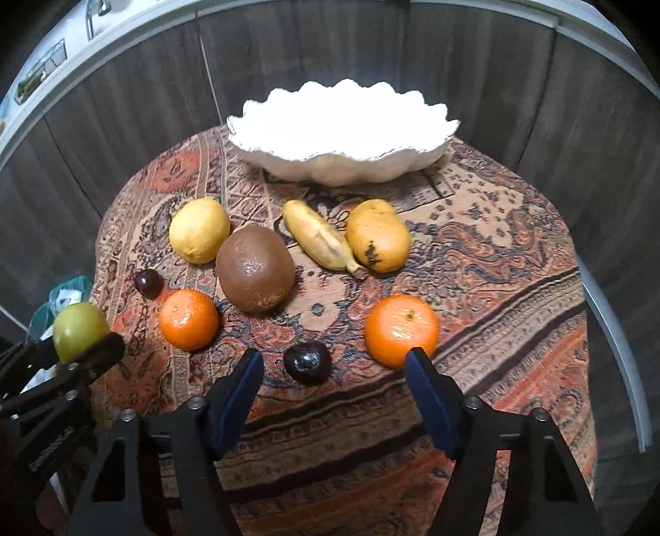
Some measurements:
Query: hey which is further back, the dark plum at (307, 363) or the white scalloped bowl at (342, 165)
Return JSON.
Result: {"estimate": "white scalloped bowl"}
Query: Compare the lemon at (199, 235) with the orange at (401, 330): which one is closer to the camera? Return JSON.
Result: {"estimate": "orange"}
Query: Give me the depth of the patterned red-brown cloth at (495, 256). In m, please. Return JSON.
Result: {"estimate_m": 0.207}
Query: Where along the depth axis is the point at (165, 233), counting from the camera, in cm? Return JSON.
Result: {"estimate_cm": 23.8}
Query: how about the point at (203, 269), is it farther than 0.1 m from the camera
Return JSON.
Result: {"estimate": true}
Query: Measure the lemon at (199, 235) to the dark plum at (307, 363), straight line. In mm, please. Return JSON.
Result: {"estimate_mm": 131}
